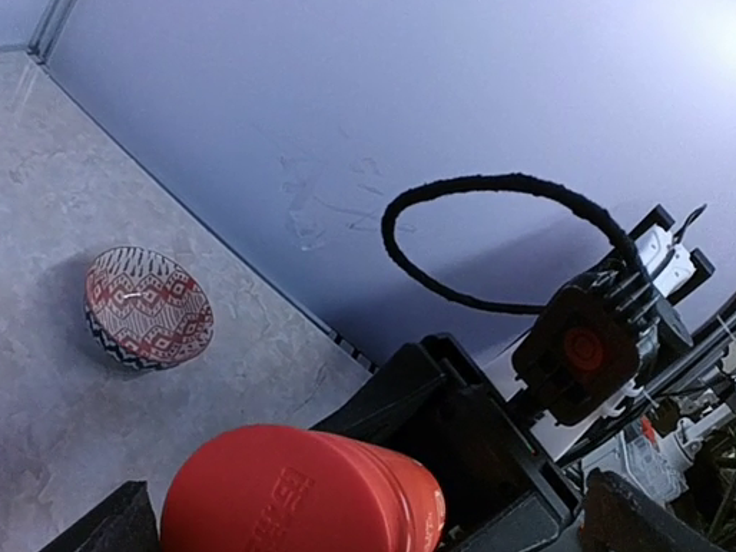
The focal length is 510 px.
How far back from the spot at pixel (5, 396) is the spot at pixel (141, 293) along the optical axis? Answer in millimeters. The spot at pixel (141, 293) is more remote from the camera than the spot at pixel (5, 396) by 137 millimetres.
Are the camera and the spot at pixel (526, 92) separated by more than 300 millimetres? Yes or no? yes
Estimate the extra distance from the camera to the spot at pixel (195, 20) compared with the spot at pixel (708, 5). Answer in millimeters. Depth-wise, the spot at pixel (195, 20) exceeds the spot at pixel (708, 5) by 143 millimetres.
distance from camera to the spot at pixel (712, 372)? Answer in millimeters. The spot at pixel (712, 372) sits 590 millimetres from the camera.
How much is the distance from the spot at pixel (195, 20) to the spot at pixel (712, 372)? Answer in millimeters. The real-world distance between the spot at pixel (195, 20) and the spot at pixel (712, 372) is approximately 858 millimetres.
